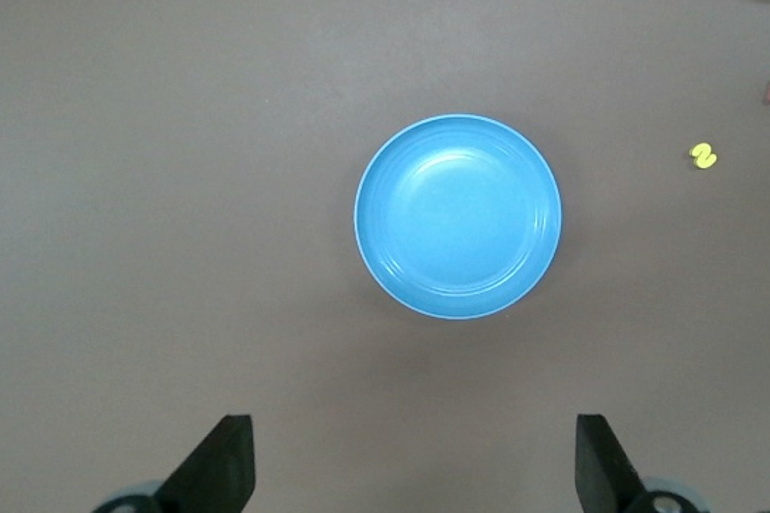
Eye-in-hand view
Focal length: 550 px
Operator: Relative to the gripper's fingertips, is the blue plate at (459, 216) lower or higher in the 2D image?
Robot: higher
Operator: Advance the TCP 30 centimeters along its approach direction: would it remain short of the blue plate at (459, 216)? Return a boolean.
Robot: true
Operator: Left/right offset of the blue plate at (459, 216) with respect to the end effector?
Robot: 1.8 centimeters to the right
